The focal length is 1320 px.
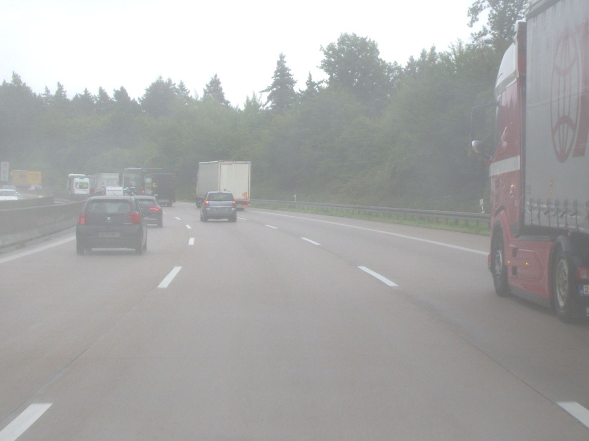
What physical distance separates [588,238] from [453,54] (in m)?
60.2

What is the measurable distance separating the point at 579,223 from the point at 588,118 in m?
1.16

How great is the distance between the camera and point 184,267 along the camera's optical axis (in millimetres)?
25985

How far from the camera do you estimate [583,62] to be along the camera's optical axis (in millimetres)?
14717

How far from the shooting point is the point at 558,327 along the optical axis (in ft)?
48.7

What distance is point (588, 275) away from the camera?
46.8ft

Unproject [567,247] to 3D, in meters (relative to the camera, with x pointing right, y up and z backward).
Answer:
(3.25, -0.32, -15.70)

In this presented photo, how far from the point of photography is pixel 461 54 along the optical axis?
75148 millimetres

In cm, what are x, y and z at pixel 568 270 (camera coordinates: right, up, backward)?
(324, -59, -1559)

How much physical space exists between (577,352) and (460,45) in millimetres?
63235

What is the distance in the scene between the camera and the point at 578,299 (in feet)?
46.7

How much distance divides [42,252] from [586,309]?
20916 millimetres

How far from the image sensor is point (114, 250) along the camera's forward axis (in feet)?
100

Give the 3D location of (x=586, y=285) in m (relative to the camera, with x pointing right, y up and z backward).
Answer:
(3.26, -0.72, -14.72)

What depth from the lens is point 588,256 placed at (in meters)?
14.2

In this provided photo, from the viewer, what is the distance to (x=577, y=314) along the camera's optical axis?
14.1m

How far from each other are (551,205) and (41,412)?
8.70 metres

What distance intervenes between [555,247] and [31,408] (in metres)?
6.78
